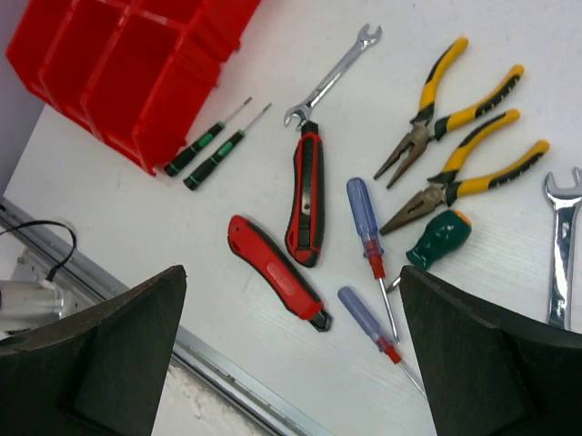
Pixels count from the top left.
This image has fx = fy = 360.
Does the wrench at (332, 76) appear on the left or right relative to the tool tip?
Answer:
Right
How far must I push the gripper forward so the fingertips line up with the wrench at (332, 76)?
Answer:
31.4 centimetres
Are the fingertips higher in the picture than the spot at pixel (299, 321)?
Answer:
Yes
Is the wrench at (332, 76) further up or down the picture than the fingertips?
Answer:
Up
